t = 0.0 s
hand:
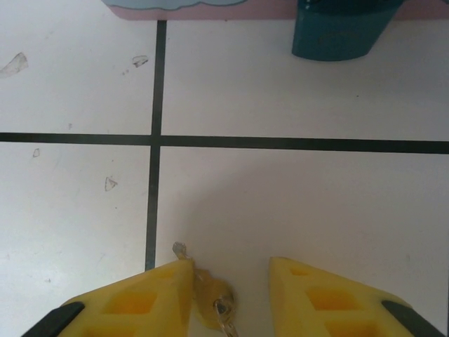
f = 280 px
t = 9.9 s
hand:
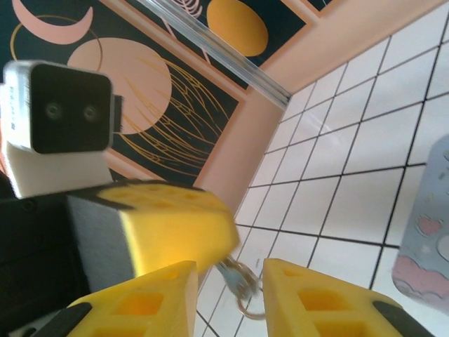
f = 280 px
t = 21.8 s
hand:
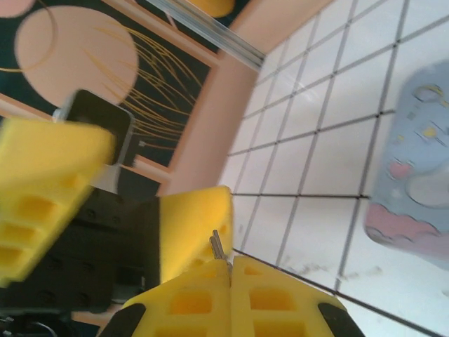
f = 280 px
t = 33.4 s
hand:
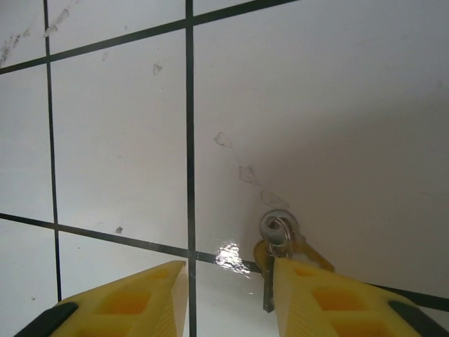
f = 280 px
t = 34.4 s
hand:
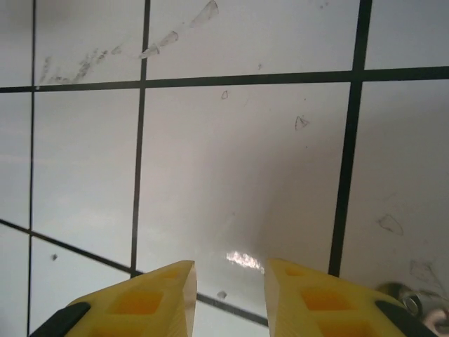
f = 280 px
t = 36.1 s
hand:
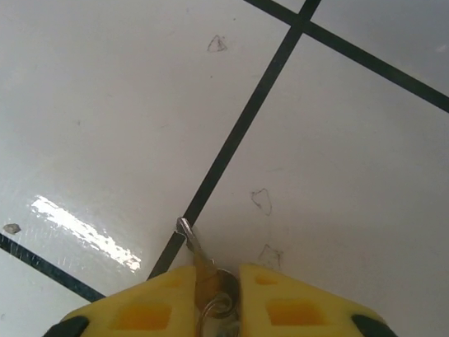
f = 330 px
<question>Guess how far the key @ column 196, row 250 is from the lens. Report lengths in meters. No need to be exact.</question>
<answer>Approximately 0.10 meters.</answer>
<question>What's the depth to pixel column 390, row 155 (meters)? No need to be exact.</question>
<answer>0.09 meters or so.</answer>
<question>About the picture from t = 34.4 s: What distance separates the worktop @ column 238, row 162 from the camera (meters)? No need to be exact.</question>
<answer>0.12 meters.</answer>
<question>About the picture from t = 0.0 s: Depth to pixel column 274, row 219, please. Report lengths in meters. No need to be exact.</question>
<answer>Pixel column 274, row 219 sits about 0.09 meters away.</answer>
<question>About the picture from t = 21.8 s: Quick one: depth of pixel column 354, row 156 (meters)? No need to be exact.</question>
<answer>Depth: 0.32 meters.</answer>
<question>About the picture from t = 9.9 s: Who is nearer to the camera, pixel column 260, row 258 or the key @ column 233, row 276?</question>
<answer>The key @ column 233, row 276 is nearer the lens.</answer>
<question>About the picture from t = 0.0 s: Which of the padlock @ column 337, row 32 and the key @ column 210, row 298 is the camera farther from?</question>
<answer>The key is more distant.</answer>
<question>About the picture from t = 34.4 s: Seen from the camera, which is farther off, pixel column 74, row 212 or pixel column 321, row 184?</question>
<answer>Pixel column 74, row 212 is deeper.</answer>
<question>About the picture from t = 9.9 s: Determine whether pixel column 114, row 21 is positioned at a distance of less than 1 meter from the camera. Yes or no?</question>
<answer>yes</answer>
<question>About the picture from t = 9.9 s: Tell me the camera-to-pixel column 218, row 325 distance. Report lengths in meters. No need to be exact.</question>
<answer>Pixel column 218, row 325 sits about 0.48 meters away.</answer>
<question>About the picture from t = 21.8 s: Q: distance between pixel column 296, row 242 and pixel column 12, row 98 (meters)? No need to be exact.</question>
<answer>Looks like 0.63 meters.</answer>
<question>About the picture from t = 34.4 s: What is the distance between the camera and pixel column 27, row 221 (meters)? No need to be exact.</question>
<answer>Its depth is about 0.20 meters.</answer>
